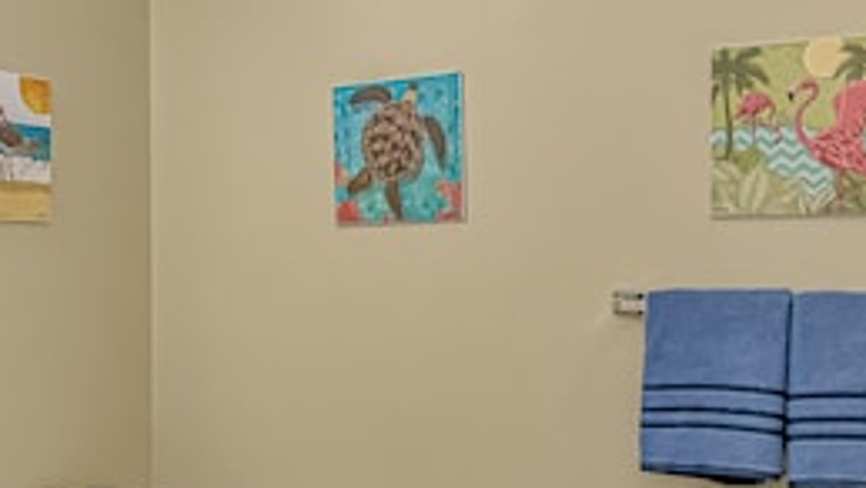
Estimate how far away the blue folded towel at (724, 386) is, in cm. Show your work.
Endpoints: (715, 288), (716, 482)
True size ~ 34.8 cm
Size in the image = sqrt((716 - 715)**2 + (482 - 288)**2) = 194 px
Focal length ~ 1130 px
Depth = focal length * true size / size in the image = 1130 * 34.8 / 194 = 202.7 cm
